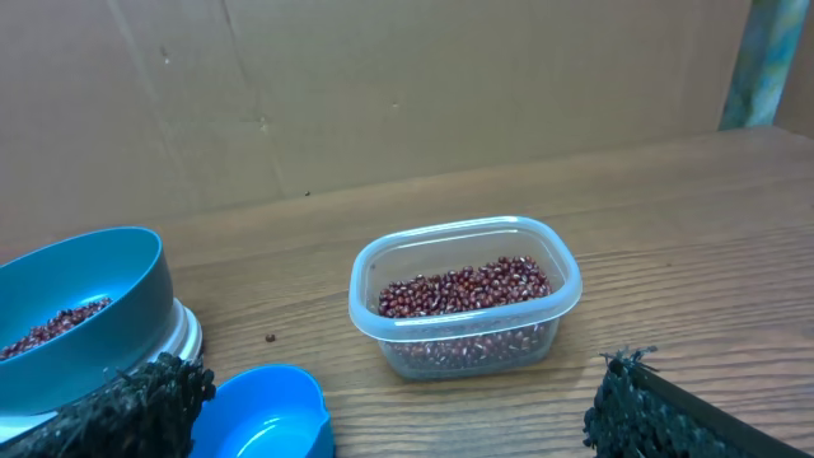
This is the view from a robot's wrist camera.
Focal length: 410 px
Please identify which of the bowl @ (x=430, y=344) and the white scale @ (x=182, y=339) is closest to the gripper fingertips. Format: JSON

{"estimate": "bowl"}

Guess how far the small blue scoop @ (x=263, y=419) is from the lens. (in centimeters) Roughly is fine. Format: JSON

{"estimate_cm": 29}

As the gripper's camera sees it, which way, up or down, to aim at the small blue scoop @ (x=263, y=419)? Format: JSON

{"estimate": "down"}

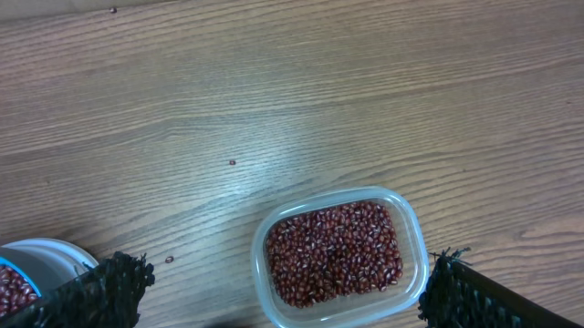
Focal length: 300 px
Guess how far the bowl @ (x=349, y=311) is from the lens. (in centimeters) Roughly is fine. Format: JSON

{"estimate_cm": 27}

As the gripper's camera sees it, which way, up or down, to aim at the bowl @ (x=349, y=311)? Format: JSON

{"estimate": "down"}

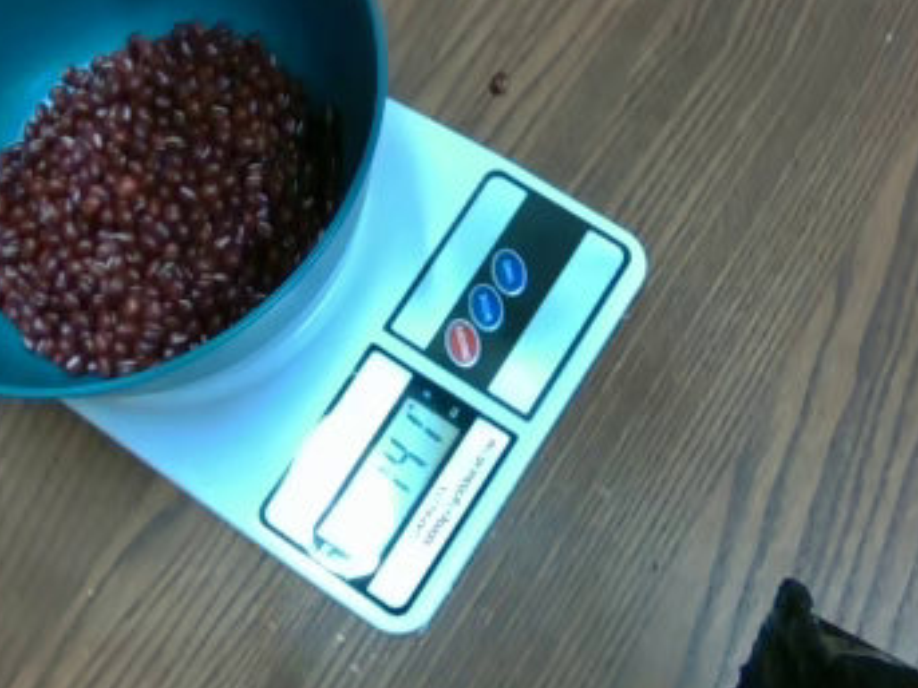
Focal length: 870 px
Guess how far the white scale @ (x=354, y=443) is from the lens. (in centimeters) Roughly is fine. Format: JSON

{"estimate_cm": 28}

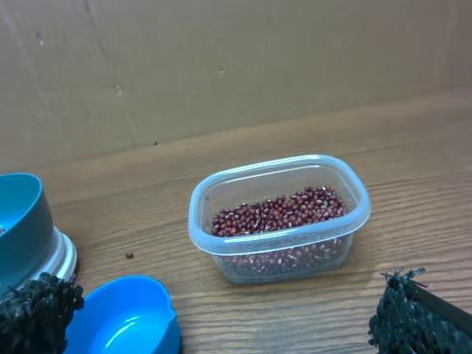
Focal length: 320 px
Guess how far the white scale @ (x=58, y=265) is from the lens. (in centimeters) Roughly is fine. Format: JSON

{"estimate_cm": 34}

